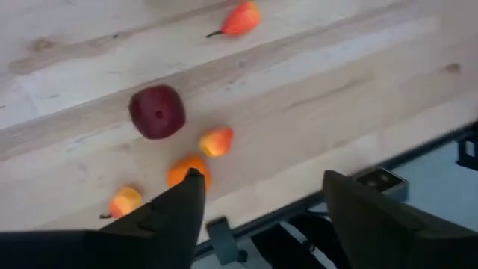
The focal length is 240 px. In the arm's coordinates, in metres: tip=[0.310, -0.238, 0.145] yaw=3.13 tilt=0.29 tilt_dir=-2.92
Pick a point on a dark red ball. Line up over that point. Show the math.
Dark red ball: pixel (156, 112)
Spot straight below the gripper: (209, 116)
Error right in the picture ≈ -0.048 m
Error up in the picture ≈ 0.015 m
Picture right, in the arm's axes = (cos(yaw), sin(yaw)) = (cos(3.13), sin(3.13)) = (-1.000, 0.012)
Picture up, in the arm's axes = (-sin(yaw), cos(yaw)) = (-0.012, -1.000)
Move = error right * picture right + error up * picture up = -0.048 * (-1.000, 0.012) + 0.015 * (-0.012, -1.000) = (0.048, -0.016) m
New position = tip + move = (0.310, -0.238) + (0.048, -0.016) = (0.358, -0.254) m
Distance to move = sqrt(0.048^2 + (-0.016)^2) = 0.051 m
Lined up before moving (within 0.02 m)? 0.051 >= 0.02, so no
